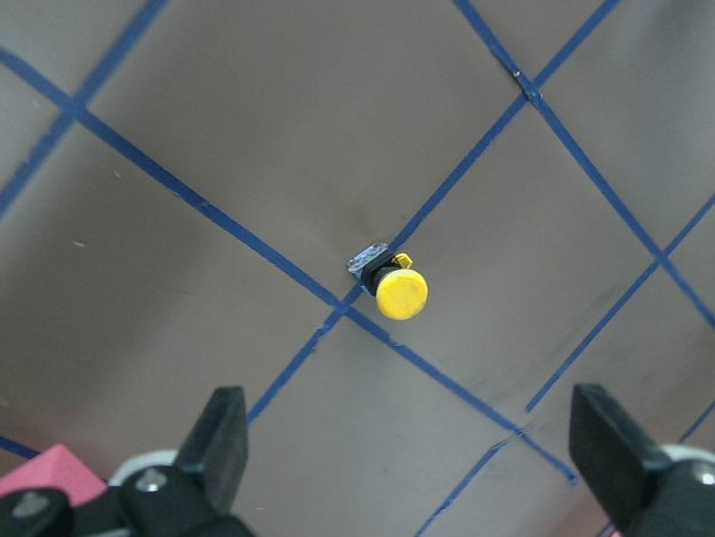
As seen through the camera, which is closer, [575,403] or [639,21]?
[575,403]

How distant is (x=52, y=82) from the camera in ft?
1.12

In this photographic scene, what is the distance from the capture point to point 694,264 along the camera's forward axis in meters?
0.56

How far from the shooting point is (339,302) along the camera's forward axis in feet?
1.49

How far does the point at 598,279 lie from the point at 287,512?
374 mm

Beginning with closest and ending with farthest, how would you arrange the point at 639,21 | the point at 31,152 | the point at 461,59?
1. the point at 31,152
2. the point at 461,59
3. the point at 639,21

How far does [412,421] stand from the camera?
519 mm

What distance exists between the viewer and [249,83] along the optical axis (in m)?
0.38

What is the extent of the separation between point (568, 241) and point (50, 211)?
16.77 inches

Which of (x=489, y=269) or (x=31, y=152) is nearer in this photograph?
(x=31, y=152)

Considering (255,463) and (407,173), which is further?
(255,463)

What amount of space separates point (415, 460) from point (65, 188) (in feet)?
1.28

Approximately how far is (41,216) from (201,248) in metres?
0.11

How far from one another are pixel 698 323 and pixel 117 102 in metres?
0.61

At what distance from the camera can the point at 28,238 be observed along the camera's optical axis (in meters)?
0.37

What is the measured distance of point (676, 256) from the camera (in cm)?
54.8

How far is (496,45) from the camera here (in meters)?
0.42

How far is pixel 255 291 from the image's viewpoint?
42.8cm

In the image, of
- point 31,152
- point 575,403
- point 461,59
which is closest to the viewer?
point 575,403

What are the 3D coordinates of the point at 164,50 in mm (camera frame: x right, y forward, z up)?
(-125, 353, 142)

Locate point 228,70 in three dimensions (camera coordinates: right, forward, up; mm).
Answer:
(-88, 368, 135)

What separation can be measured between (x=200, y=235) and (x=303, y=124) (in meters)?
0.11

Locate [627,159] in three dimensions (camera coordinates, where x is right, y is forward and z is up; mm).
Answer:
(247, 489, 100)
